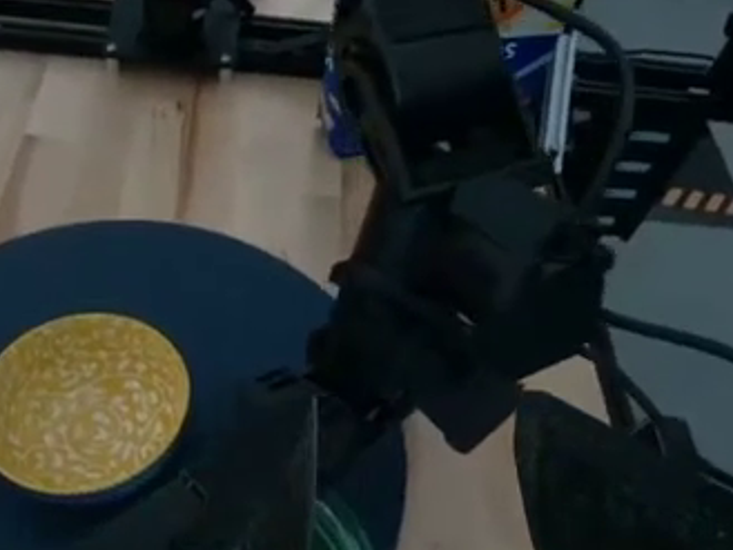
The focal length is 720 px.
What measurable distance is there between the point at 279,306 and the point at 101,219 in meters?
0.166

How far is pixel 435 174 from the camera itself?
31.8 cm

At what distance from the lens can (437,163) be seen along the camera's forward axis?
321 mm

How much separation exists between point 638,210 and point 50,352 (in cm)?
71.0

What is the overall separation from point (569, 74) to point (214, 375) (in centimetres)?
45.0

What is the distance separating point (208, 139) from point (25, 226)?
0.179 metres

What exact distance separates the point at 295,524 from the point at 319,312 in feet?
1.529

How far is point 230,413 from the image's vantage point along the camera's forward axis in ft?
1.597

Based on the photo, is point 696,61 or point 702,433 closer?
point 696,61

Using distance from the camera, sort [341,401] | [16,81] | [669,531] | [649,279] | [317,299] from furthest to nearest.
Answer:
[649,279] → [16,81] → [317,299] → [341,401] → [669,531]

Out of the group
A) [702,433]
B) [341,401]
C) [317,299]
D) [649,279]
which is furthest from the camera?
[649,279]

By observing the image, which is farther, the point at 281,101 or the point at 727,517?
the point at 281,101

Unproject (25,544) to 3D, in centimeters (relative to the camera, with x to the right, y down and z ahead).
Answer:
(-20.0, 15.8, 41.3)

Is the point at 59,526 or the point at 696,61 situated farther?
the point at 696,61

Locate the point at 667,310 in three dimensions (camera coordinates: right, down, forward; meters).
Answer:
(0.732, 0.088, 1.754)

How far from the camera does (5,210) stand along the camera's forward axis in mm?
571

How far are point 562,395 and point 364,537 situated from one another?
0.194 m

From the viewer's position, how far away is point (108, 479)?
15.82 inches

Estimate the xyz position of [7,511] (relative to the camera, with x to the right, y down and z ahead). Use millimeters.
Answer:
(-215, 142, 423)

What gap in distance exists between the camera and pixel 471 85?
322 mm

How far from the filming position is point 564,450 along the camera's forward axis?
0.086 m

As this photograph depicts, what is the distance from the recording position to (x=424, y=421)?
20.17 inches

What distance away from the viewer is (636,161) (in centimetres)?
83.8
